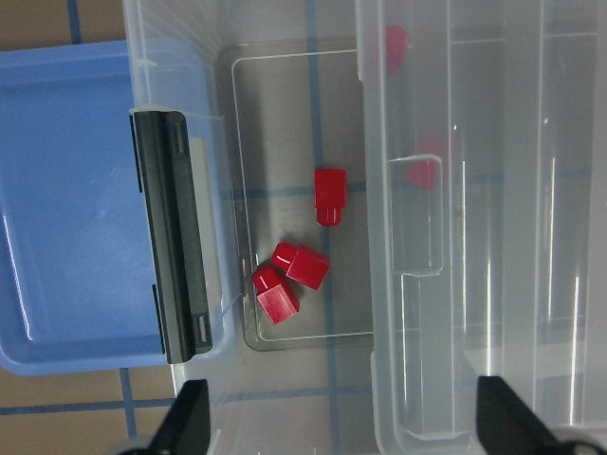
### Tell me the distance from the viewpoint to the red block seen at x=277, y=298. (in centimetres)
44.7 cm, roughly.

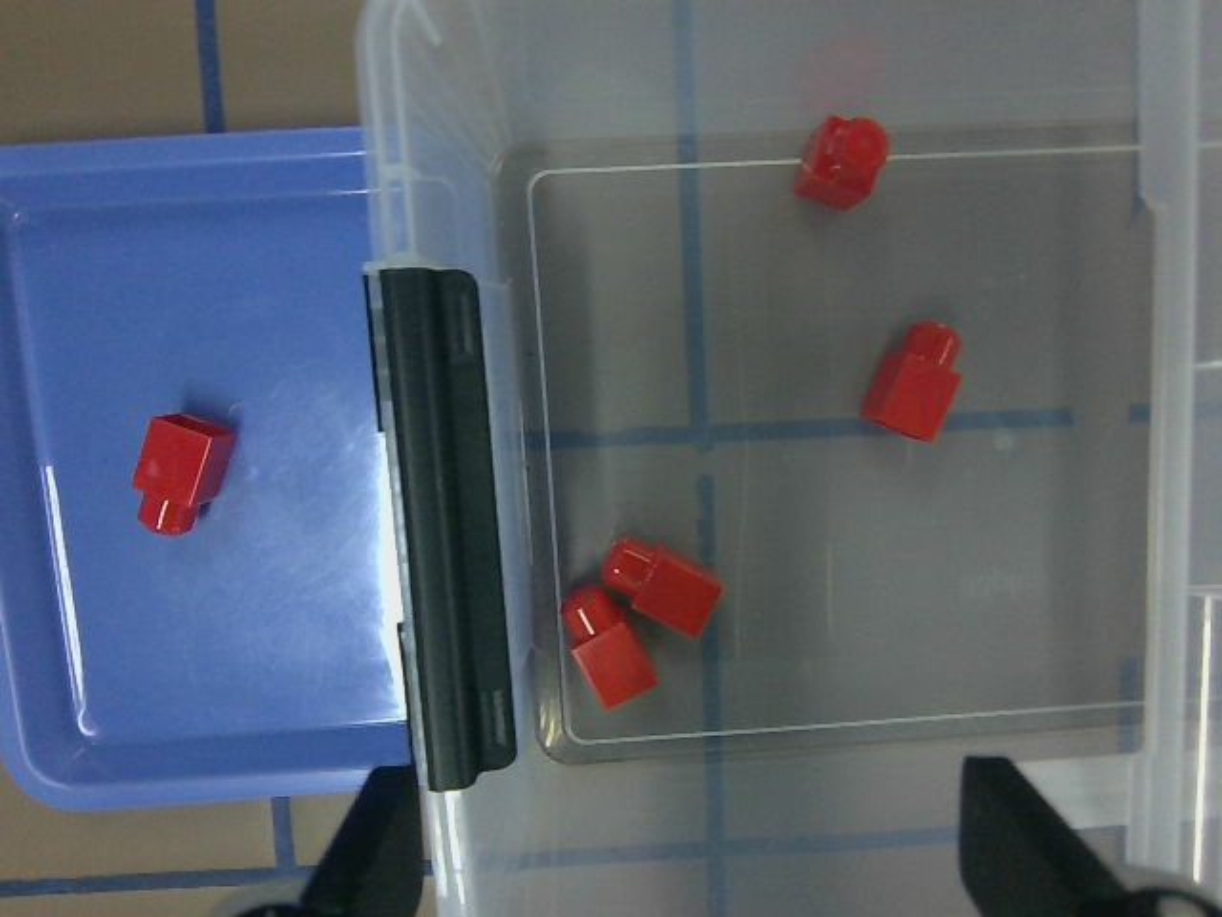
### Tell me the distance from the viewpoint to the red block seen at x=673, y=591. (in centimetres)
43.4 cm, roughly.

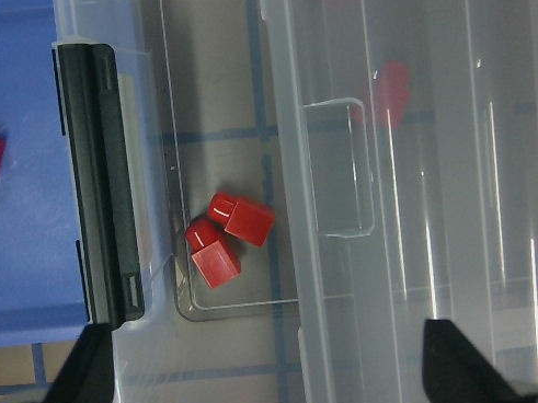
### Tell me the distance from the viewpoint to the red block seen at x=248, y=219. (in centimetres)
44.0 cm, roughly.

